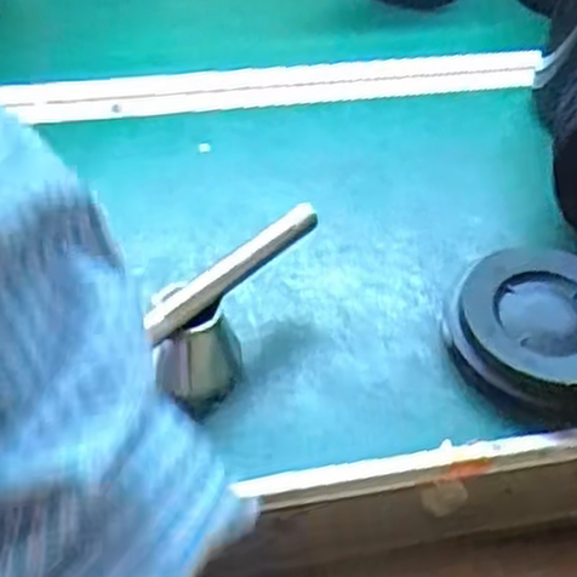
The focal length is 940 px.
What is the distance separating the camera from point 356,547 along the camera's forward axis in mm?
639

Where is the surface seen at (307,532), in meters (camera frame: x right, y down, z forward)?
(0.012, 0.154, 0.619)

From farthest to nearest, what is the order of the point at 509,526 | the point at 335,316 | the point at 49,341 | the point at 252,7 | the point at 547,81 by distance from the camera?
the point at 252,7 → the point at 547,81 → the point at 509,526 → the point at 335,316 → the point at 49,341

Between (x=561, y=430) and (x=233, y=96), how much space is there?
0.371 m

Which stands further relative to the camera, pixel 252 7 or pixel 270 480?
pixel 252 7

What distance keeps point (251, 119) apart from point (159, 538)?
543mm

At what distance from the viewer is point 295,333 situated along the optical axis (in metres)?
0.602

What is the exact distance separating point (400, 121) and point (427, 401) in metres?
0.271

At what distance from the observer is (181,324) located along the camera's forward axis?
0.523m

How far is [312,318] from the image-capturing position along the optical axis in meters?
0.611

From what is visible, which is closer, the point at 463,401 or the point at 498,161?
the point at 463,401

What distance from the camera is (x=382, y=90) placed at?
775 mm

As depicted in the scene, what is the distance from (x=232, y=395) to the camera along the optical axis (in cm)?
56.0

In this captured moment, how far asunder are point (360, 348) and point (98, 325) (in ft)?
1.192

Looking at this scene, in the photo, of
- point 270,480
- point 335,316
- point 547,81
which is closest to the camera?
point 270,480

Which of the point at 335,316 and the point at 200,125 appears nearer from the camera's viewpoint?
the point at 335,316

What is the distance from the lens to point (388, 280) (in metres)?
0.633

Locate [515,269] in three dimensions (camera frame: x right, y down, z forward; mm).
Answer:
(148, -12, 612)

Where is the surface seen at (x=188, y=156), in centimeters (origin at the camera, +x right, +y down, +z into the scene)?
(-7.5, -9.9, 70.2)

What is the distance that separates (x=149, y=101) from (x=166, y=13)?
192 millimetres

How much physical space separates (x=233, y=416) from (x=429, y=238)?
0.204 meters

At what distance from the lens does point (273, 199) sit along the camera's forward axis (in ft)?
2.215

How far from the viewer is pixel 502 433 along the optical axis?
21.80 inches
